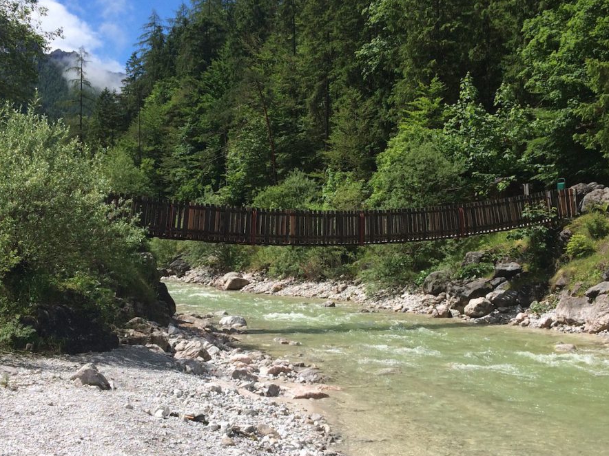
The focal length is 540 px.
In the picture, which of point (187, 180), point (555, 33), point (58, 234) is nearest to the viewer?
point (58, 234)

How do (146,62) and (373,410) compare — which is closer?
(373,410)

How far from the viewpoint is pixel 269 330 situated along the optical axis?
14543 millimetres

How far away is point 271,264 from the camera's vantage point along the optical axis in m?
29.2

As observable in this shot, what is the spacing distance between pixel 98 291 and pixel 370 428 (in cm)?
558

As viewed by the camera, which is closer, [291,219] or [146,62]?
[291,219]

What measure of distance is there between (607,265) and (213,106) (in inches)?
1423

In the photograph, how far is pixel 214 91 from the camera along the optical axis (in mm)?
52447

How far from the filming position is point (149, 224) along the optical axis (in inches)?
637

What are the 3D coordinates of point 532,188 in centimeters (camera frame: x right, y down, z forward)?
(982, -169, 2347)

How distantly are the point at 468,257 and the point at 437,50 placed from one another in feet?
50.0

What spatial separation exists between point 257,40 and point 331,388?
44.4m

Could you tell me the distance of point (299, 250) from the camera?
88.1ft

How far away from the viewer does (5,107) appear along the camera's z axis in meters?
12.0

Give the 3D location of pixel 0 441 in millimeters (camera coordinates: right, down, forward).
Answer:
(-2466, 1731, 4252)

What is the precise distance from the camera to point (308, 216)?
61.2 ft

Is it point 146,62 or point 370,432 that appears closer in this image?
point 370,432

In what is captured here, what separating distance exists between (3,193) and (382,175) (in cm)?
1774

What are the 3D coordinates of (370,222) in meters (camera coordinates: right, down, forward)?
(2.34, -0.19, 18.96)

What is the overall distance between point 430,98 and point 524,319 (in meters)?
16.4

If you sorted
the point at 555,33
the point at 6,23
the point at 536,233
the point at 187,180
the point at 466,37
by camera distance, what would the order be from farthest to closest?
the point at 187,180
the point at 466,37
the point at 555,33
the point at 536,233
the point at 6,23

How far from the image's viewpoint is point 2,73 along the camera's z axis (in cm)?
1589

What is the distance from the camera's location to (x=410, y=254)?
21.7 metres
